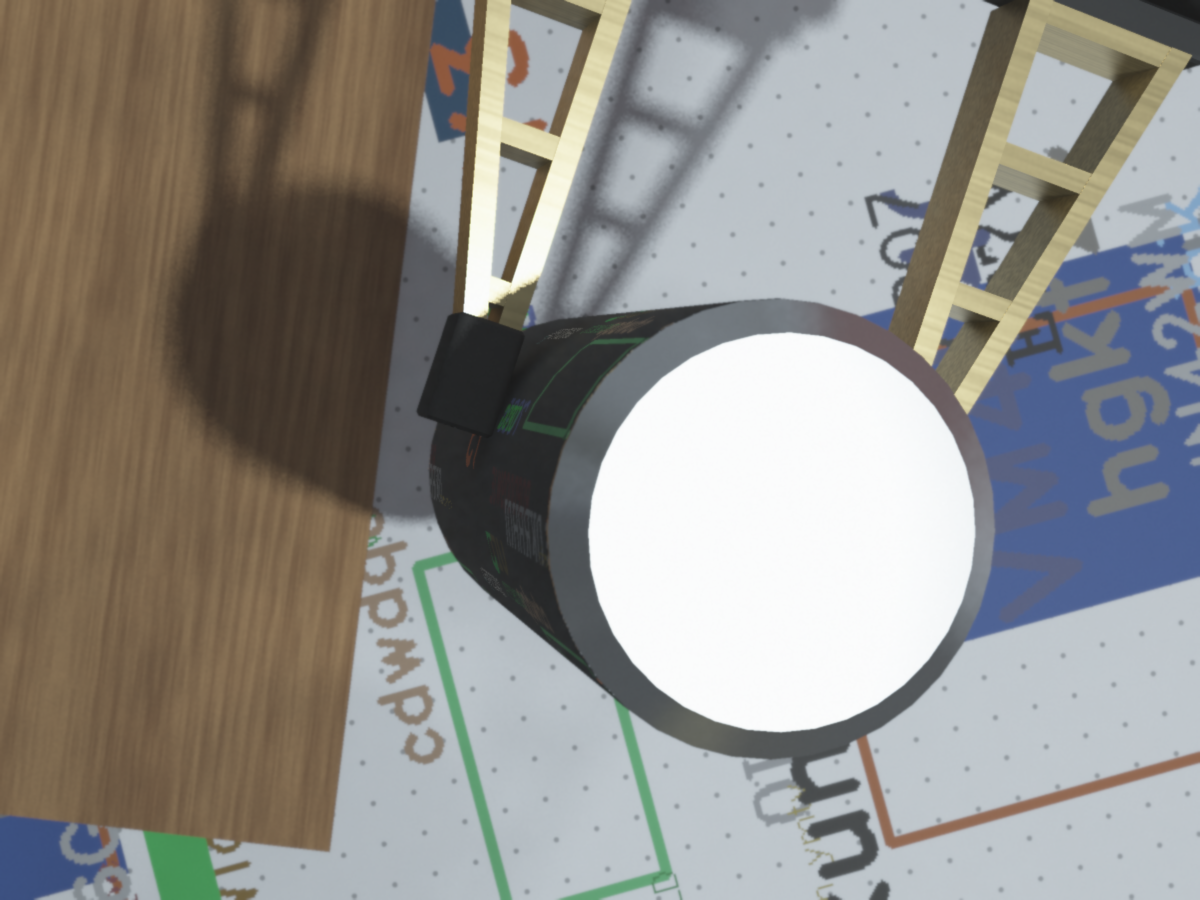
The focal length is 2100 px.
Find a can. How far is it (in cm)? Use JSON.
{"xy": [729, 517], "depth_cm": 23.6}
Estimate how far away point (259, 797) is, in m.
0.49
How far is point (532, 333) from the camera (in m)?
0.34
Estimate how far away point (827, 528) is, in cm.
23.8
